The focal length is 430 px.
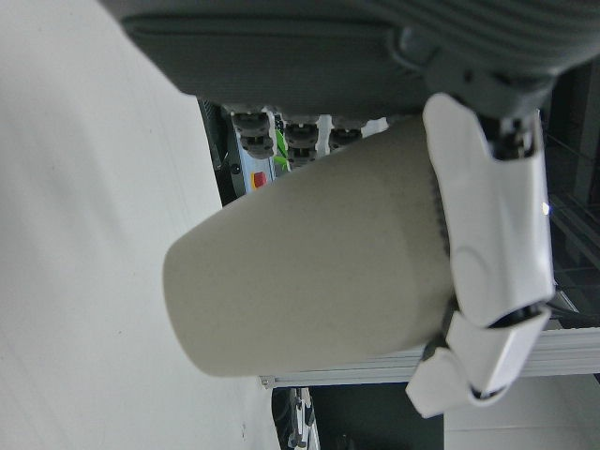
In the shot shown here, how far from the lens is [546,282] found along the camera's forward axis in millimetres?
79

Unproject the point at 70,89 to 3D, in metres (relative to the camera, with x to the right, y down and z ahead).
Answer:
(-0.158, -0.091, 0.296)

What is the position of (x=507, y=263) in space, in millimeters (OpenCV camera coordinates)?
(37, 7, 77)

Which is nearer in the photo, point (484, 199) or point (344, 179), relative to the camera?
point (484, 199)

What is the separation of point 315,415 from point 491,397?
113.7 cm

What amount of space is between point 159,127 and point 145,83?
0.137 feet

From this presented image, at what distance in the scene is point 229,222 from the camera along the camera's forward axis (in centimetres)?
12.4

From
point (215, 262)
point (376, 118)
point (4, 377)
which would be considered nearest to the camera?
point (376, 118)

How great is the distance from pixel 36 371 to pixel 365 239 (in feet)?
0.760

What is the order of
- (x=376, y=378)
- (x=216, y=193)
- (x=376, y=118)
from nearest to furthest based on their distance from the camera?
(x=376, y=118), (x=216, y=193), (x=376, y=378)

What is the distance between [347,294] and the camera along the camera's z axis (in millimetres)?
105

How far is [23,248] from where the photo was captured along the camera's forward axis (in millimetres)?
244

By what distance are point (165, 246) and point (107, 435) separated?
16.9 cm

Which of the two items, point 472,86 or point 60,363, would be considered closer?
point 472,86

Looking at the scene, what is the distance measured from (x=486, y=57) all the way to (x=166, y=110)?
424 millimetres

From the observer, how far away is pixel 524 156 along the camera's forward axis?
0.236ft

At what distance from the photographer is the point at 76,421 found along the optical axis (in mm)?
272

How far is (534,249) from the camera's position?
0.077 meters

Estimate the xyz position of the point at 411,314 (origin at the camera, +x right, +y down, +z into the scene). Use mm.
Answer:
(26, 22, 103)

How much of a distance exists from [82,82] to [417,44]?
0.305 metres

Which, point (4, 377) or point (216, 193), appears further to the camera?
point (216, 193)

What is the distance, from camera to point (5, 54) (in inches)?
9.51

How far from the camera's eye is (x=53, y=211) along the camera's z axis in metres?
0.270
